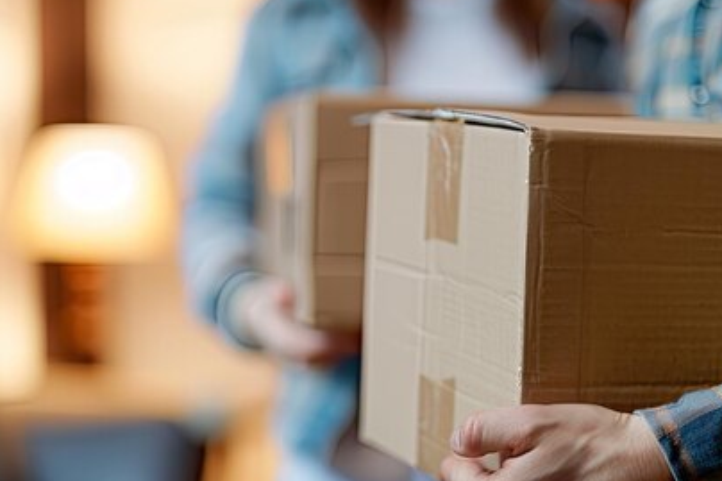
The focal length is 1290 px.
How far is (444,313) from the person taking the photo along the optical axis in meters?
0.89

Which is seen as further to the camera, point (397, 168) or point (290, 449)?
point (290, 449)

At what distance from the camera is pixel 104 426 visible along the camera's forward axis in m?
2.87

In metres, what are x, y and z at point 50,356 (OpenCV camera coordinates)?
(-0.84, 0.31, 3.47)

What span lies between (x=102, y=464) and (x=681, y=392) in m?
2.16

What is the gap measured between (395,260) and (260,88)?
23.7 inches

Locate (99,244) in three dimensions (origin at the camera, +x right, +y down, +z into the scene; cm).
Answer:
(-64, 1, 316)

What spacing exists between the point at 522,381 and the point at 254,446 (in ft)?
8.88

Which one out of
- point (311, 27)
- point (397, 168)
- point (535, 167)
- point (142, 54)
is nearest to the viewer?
point (535, 167)

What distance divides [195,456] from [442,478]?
80.8 inches

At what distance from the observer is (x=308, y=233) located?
45.4 inches

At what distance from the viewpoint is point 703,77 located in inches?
41.8

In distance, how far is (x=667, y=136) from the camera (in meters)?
0.79

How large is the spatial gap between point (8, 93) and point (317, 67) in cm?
214

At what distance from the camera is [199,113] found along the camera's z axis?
357 cm

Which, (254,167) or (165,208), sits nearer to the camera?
(254,167)

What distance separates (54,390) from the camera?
121 inches

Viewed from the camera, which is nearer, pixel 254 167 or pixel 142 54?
pixel 254 167

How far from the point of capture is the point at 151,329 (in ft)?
11.8

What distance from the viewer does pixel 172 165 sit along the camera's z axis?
3.57 metres

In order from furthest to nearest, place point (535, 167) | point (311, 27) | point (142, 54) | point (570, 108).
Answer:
point (142, 54), point (311, 27), point (570, 108), point (535, 167)

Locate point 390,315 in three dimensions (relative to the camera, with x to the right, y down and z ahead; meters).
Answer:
(0.02, 0.06, 0.97)

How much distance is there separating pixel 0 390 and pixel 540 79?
2.41 metres
